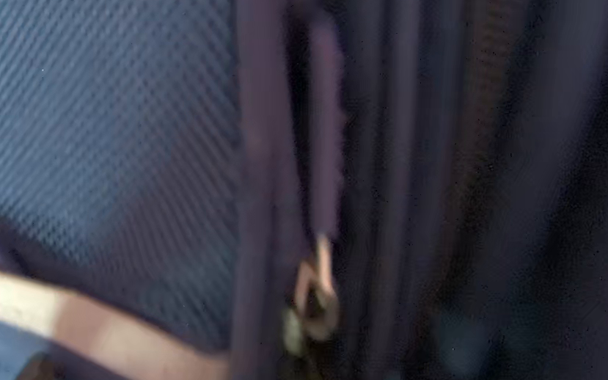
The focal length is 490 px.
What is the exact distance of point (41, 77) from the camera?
7.6cm

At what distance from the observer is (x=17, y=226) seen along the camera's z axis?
0.299ft

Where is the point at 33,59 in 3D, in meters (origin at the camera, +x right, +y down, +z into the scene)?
(-0.046, -0.020, 0.074)

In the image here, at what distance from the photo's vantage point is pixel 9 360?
102 mm

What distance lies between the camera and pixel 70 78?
74 millimetres

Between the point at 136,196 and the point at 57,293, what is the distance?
0.093ft

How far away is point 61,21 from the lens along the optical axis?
0.07 m

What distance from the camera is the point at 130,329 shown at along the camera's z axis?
3.49 inches

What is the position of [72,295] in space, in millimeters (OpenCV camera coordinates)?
(-44, 19, 90)

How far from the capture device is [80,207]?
0.08 metres

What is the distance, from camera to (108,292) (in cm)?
8.9

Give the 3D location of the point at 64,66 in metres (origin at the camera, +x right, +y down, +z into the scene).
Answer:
(-0.039, -0.019, 0.074)

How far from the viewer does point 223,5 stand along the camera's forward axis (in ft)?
0.21

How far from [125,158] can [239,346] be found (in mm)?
34
